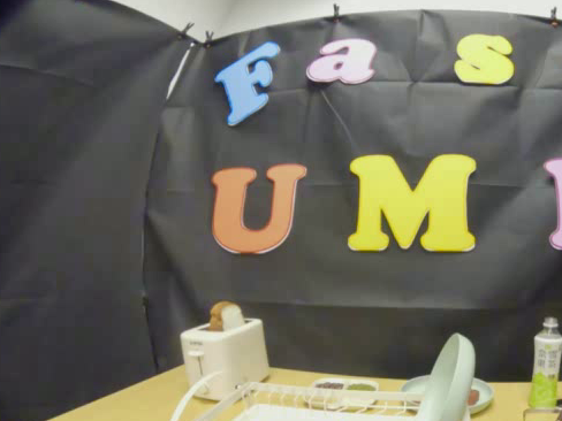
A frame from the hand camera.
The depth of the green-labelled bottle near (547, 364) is 19.6 inches.
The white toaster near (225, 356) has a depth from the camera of 28.6 inches.
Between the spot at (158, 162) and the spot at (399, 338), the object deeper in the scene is the spot at (158, 162).
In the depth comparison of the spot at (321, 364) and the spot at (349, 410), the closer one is the spot at (349, 410).
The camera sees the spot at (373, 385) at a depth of 29.0 inches.
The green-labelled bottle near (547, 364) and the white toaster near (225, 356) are 26.0 inches apart.
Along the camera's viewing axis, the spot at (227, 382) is 28.1 inches out.
